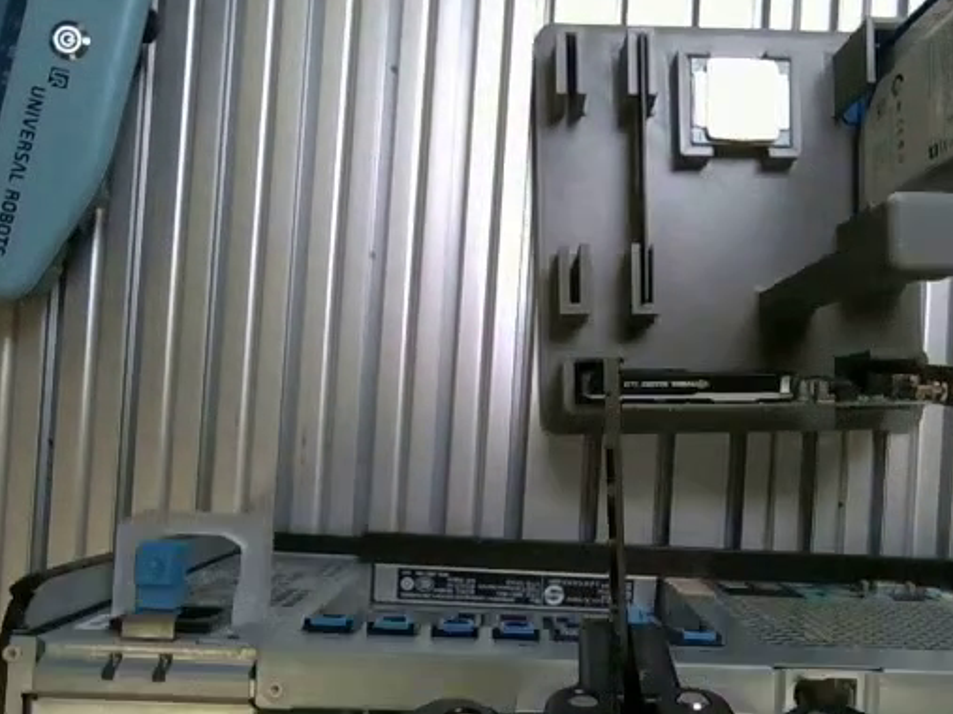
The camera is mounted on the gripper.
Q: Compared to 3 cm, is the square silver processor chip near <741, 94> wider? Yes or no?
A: yes
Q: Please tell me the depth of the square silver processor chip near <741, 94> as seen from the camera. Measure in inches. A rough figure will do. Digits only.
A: 15
